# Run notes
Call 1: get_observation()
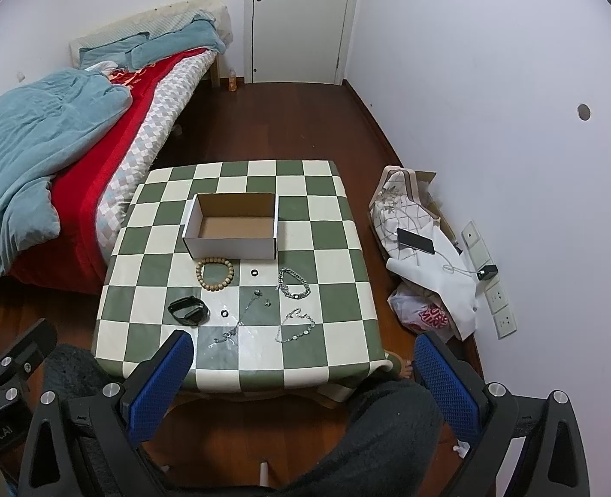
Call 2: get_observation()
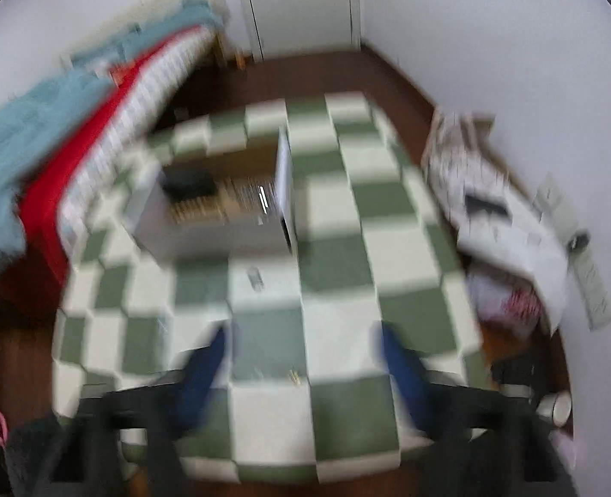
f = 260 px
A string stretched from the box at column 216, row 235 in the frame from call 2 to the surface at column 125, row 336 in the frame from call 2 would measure 0.177 meters.
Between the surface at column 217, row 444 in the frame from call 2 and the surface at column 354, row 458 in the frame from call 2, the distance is 0.130 meters.
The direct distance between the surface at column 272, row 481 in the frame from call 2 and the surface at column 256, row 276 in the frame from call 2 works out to 0.217 meters.
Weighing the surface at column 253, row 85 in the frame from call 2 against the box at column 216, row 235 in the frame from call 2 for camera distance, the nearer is the box at column 216, row 235 in the frame from call 2.
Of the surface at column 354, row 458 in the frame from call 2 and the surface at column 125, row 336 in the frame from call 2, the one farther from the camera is the surface at column 125, row 336 in the frame from call 2.
